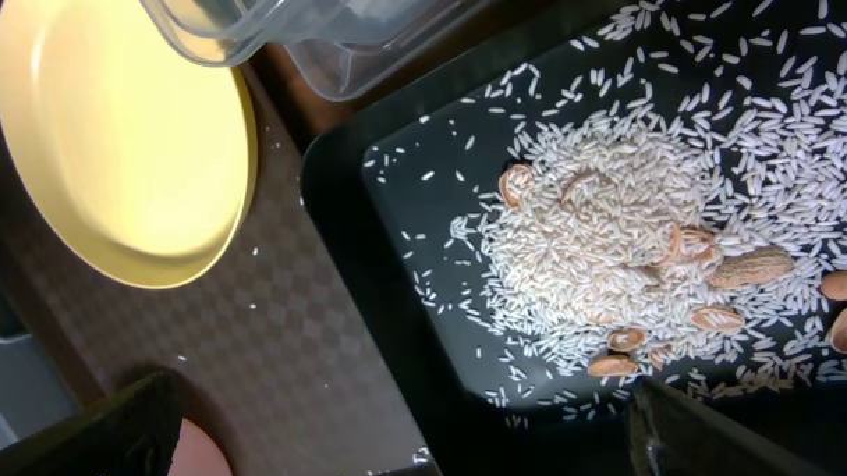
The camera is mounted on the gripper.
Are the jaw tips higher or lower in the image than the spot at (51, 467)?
higher
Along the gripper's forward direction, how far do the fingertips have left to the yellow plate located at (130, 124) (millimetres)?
200 mm
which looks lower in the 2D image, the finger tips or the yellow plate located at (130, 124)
the finger tips
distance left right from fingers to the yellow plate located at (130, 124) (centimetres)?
left by 16.0 cm
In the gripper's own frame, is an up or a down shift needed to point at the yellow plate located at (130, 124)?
up
